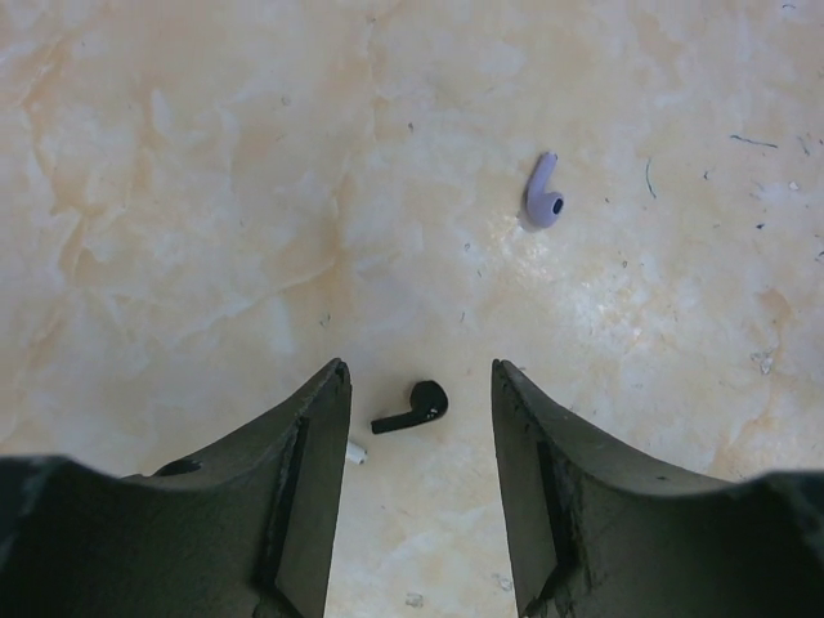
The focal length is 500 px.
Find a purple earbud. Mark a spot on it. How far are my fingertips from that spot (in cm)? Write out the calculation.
Where the fingertips would meet: pixel (421, 374), depth ≈ 14.9 cm
Purple earbud: pixel (545, 206), depth ≈ 20.2 cm
Forward = object depth - fingertip depth = 20.2 - 14.9 = 5.3 cm
Right of the fingertips ≈ 5.0 cm
Down from the fingertips ≈ -6.0 cm
Distance = √(forward² + right² + down²) = √(5.3² + 5.0² + (-6.0)²) = 9.4 cm
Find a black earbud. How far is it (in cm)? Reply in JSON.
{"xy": [428, 398], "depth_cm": 20.2}
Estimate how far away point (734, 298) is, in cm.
22.6
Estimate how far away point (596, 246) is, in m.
0.22
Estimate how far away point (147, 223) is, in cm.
19.3
